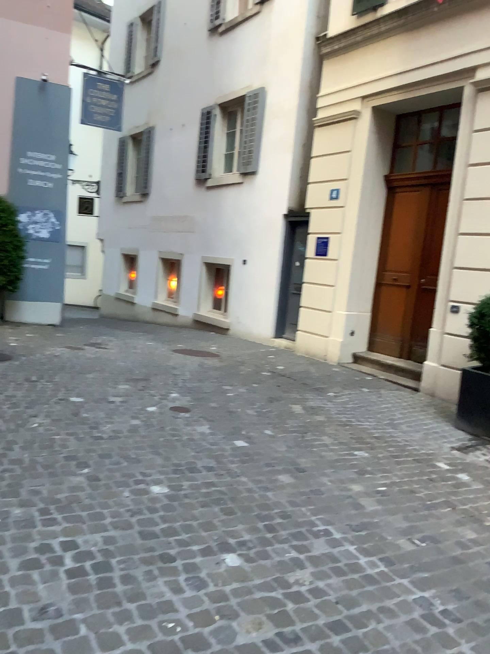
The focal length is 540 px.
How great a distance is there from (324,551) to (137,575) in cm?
93

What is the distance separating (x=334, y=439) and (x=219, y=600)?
7.97 feet

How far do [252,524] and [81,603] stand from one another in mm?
1043

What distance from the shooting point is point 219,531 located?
105 inches

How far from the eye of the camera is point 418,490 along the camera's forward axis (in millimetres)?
3617

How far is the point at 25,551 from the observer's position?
7.29 feet

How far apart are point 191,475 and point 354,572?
115 cm

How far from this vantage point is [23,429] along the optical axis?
139 inches

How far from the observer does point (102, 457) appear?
329cm

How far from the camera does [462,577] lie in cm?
258

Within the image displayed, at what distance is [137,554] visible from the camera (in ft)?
7.65

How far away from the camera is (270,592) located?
87.8 inches

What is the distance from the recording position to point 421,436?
4746mm

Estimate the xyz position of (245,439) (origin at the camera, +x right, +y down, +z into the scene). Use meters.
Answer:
(0.01, 0.91, 4.13)

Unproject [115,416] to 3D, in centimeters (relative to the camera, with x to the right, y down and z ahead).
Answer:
(-99, 74, 414)

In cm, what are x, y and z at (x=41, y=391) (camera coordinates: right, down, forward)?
(-166, 58, 443)
